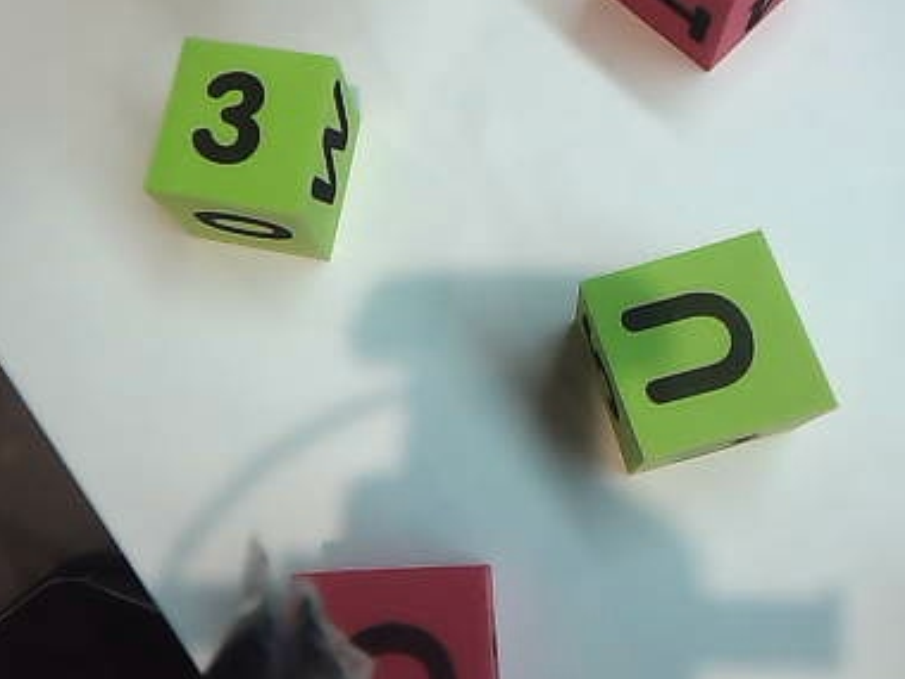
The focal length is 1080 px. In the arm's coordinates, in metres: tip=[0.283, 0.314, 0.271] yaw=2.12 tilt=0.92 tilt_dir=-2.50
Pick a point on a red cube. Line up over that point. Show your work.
Red cube: pixel (422, 620)
Where the gripper would land: (441, 618)
Gap right in the picture: about -0.005 m
Gap up in the picture: about 0.000 m
Picture right, in the arm's axes = (cos(yaw), sin(yaw)) = (cos(2.12), sin(2.12)) = (-0.522, 0.853)
Picture up, in the arm's axes = (-sin(yaw), cos(yaw)) = (-0.853, -0.522)
Move = gap right * picture right + gap up * picture up = -0.005 * (-0.522, 0.853) + 0.000 * (-0.853, -0.522) = (0.003, -0.004) m
New position = tip + move = (0.283, 0.314) + (0.003, -0.004) = (0.286, 0.310) m
Length of the move = sqrt(0.003^2 + (-0.004)^2) = 0.005 m
Lined up already (within 0.02 m)? 0.005 < 0.02, so yes
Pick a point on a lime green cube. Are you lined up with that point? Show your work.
Lime green cube: pixel (263, 122)
Where the gripper would land: (441, 618)
Gap right in the picture: about -0.054 m
Gap up in the picture: about 0.138 m
Picture right, in the arm's axes = (cos(yaw), sin(yaw)) = (cos(2.12), sin(2.12)) = (-0.522, 0.853)
Picture up, in the arm's axes = (-sin(yaw), cos(yaw)) = (-0.853, -0.522)
Move = gap right * picture right + gap up * picture up = -0.054 * (-0.522, 0.853) + 0.138 * (-0.853, -0.522) = (-0.090, -0.118) m
New position = tip + move = (0.283, 0.314) + (-0.090, -0.118) = (0.193, 0.196) m
Length of the move = sqrt((-0.090)^2 + (-0.118)^2) = 0.148 m
Lined up (within 0.02 m)? 0.148 >= 0.02, so no
